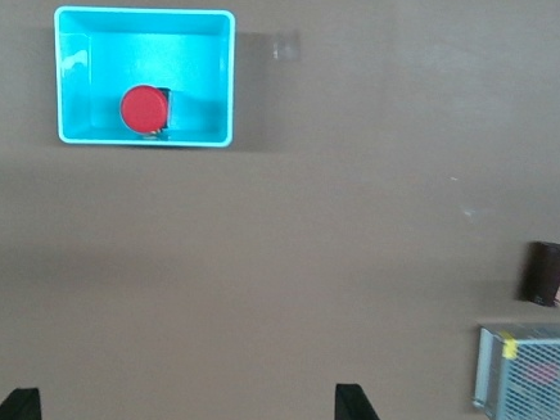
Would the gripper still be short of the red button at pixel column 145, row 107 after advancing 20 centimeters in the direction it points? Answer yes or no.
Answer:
Yes
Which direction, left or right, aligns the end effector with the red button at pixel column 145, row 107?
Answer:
Hmm, left.
